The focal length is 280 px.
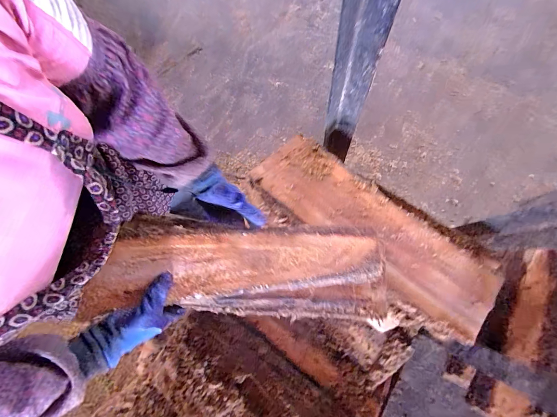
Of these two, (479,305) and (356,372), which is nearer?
(479,305)

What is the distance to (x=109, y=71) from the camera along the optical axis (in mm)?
317

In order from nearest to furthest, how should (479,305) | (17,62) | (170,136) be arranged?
(17,62)
(170,136)
(479,305)

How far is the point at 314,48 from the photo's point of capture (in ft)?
4.284

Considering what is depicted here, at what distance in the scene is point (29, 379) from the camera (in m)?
0.332

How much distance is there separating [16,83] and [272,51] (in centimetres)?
135.9

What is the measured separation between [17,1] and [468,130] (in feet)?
4.818

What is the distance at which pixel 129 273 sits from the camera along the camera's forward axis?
445 mm

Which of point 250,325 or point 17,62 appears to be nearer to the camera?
point 17,62

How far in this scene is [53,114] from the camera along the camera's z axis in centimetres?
23.7

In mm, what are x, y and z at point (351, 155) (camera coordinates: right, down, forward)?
(326, -236, 1233)

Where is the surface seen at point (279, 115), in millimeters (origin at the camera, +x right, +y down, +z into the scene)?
(5, -438, 1298)

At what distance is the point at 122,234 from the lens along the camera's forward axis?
47.3cm

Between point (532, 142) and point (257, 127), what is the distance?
4.039 feet

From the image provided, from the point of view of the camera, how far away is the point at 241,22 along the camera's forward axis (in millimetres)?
1426

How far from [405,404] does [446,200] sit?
31.66 inches

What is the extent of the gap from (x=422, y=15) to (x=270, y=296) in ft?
5.024

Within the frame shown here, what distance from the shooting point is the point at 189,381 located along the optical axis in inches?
24.91

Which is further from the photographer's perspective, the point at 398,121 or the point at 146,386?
the point at 398,121

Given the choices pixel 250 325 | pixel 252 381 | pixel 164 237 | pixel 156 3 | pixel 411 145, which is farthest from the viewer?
pixel 156 3

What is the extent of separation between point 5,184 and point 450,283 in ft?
2.137

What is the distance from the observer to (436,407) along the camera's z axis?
1012mm

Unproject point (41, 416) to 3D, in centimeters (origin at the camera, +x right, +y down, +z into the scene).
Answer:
(-29.1, 25.6, 34.8)
